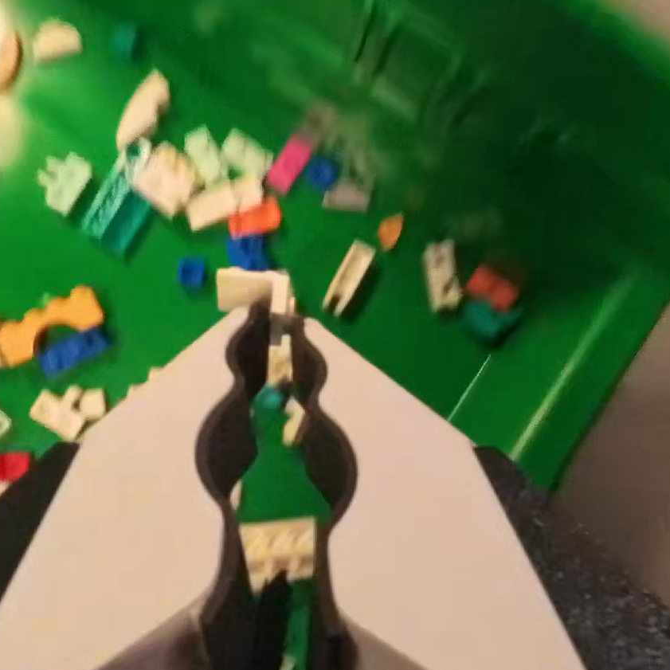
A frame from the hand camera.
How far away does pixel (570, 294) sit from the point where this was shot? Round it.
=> 20 centimetres
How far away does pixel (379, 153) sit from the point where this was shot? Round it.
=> 20 centimetres
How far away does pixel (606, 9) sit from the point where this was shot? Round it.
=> 13 centimetres
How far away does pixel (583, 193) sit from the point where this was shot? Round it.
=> 17 centimetres
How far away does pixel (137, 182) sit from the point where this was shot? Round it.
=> 20 centimetres
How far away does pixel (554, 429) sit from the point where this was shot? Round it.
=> 17 centimetres
